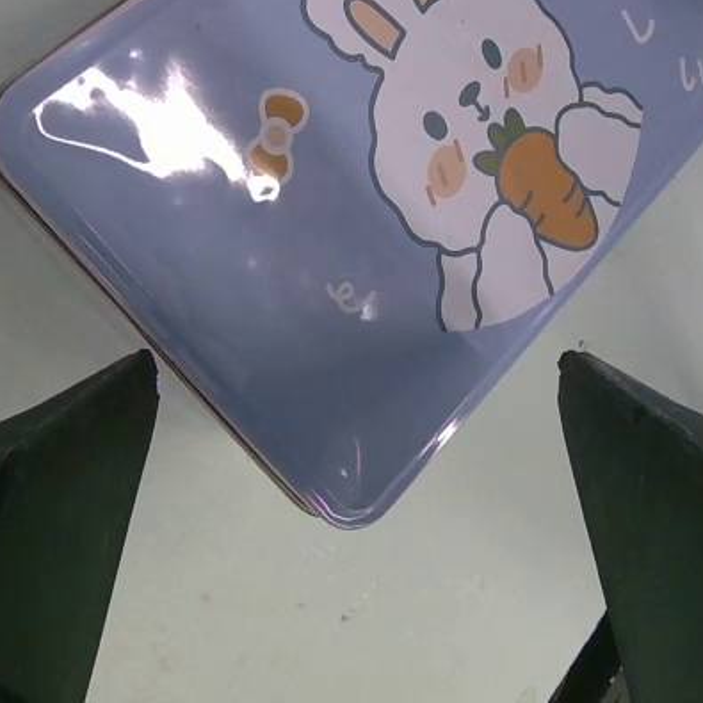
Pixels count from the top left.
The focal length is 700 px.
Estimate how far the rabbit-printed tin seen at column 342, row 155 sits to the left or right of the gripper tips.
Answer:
0.002 m left
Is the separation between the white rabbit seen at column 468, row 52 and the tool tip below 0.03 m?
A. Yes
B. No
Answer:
B
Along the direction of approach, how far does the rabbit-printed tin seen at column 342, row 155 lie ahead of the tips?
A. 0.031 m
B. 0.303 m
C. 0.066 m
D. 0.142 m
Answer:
A
